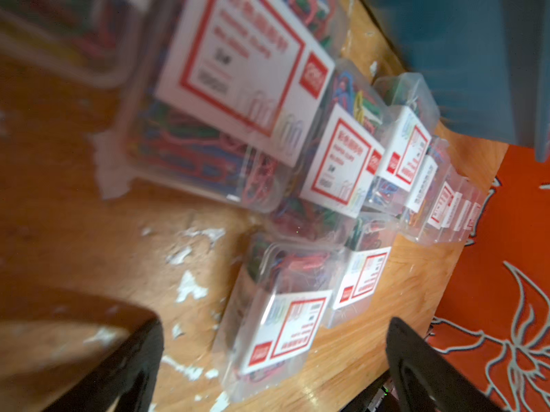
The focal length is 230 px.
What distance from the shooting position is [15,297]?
6.5cm

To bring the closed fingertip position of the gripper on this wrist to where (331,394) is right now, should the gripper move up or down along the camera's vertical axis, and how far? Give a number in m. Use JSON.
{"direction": "down", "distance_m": 0.146}

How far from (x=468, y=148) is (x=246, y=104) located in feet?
1.126

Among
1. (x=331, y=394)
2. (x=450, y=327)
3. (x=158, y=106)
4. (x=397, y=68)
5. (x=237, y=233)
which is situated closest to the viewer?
(x=158, y=106)

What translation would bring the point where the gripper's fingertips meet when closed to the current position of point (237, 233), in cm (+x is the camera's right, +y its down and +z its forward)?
(-1.7, -3.6, 0.9)

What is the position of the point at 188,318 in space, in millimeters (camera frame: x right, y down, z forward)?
(-39, 47, 105)

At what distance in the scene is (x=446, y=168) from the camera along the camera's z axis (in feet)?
0.600

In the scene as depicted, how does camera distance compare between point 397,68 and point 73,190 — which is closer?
point 73,190

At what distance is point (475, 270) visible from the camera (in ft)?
1.781

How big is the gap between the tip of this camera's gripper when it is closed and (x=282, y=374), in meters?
0.040

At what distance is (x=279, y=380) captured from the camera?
4.73 inches

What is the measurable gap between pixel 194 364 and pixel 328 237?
89 millimetres

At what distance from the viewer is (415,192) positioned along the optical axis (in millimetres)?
157

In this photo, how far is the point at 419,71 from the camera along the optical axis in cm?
12.1

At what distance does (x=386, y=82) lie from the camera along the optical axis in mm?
123

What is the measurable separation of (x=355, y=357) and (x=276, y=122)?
0.288 metres

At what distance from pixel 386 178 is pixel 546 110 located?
6.7cm

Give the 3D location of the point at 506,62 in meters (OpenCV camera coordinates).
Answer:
(0.086, -0.050, 0.084)

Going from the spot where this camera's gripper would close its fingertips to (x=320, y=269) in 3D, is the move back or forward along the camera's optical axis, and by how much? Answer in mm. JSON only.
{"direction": "forward", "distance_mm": 18}

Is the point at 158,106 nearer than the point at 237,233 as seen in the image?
Yes

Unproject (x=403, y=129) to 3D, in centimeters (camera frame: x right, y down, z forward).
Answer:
(6.6, -3.7, 11.8)

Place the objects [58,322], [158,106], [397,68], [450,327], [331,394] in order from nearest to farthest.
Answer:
[158,106] < [58,322] < [397,68] < [331,394] < [450,327]

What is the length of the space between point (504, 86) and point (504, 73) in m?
0.012

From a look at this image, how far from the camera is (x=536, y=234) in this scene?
19.05 inches

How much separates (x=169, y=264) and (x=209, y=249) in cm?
1.6

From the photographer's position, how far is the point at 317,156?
8.5cm

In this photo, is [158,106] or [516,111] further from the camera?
[516,111]
